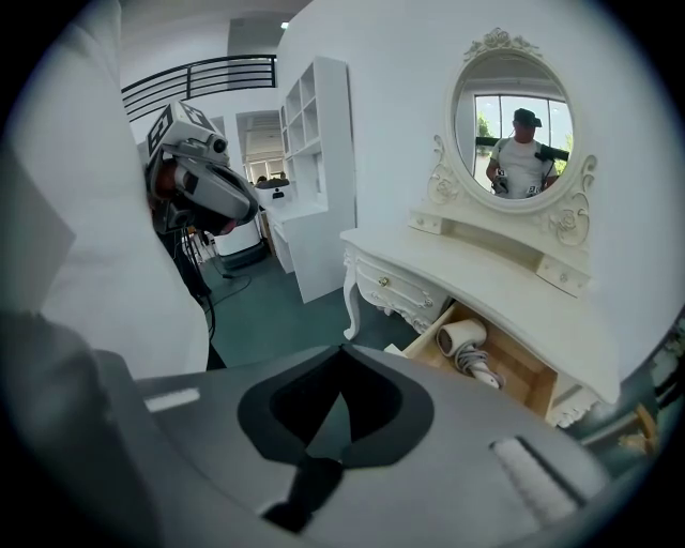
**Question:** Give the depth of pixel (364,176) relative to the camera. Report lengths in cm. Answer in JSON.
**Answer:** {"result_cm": 112.6}

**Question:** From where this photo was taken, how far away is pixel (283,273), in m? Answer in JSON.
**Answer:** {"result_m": 1.970}

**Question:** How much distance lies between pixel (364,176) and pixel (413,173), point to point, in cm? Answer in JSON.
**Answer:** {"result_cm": 46.8}

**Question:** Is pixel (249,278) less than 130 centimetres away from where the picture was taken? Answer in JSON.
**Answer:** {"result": false}

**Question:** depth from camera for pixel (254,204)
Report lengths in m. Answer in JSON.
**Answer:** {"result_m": 0.148}

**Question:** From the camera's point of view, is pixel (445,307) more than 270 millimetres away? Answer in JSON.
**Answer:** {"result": true}

